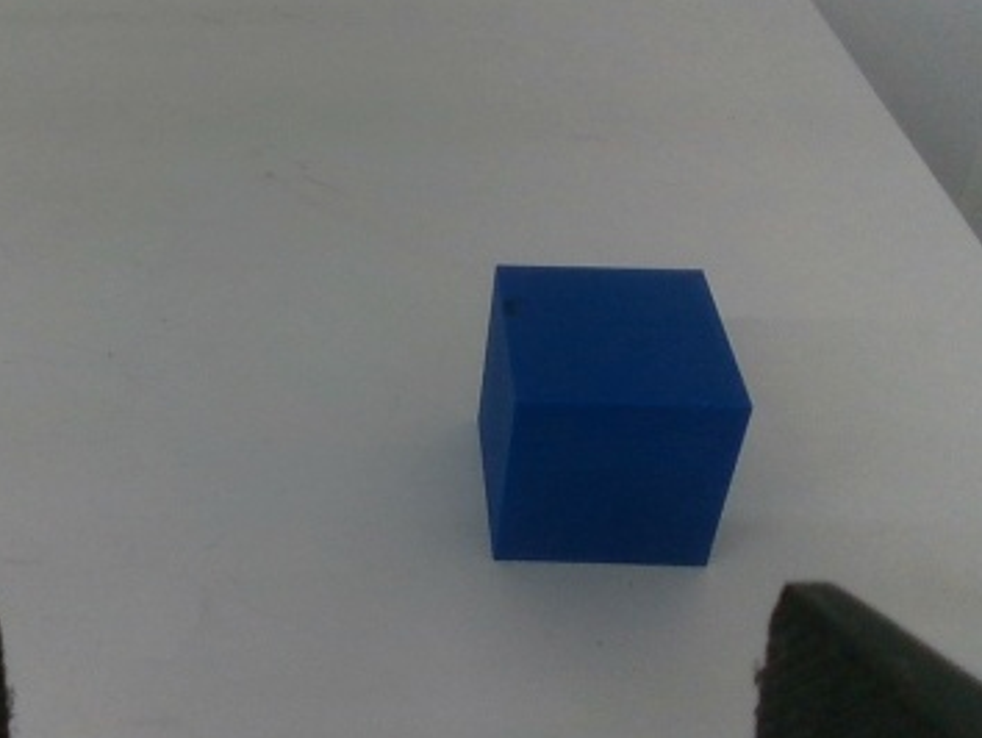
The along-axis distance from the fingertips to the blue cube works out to 14.8 centimetres.
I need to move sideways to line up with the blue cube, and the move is 5.4 centimetres right.
